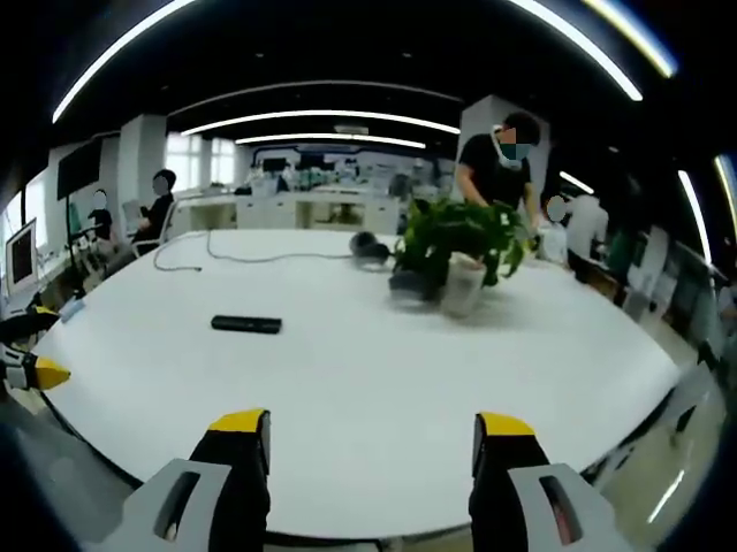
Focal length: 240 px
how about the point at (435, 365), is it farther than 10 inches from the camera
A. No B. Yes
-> B. Yes
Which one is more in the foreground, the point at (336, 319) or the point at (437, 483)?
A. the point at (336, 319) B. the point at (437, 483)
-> B. the point at (437, 483)
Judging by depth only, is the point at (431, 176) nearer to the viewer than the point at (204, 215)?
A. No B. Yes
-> A. No
